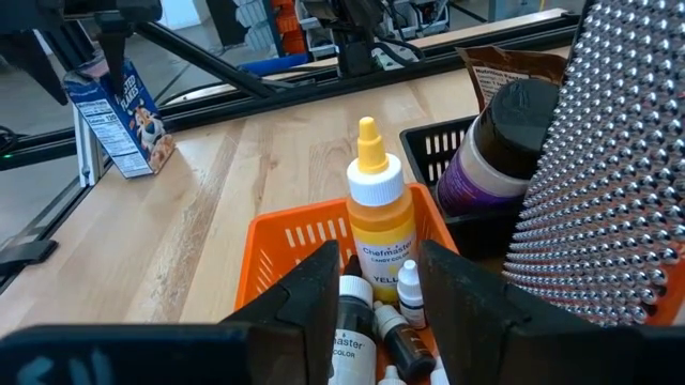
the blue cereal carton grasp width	7.7 cm
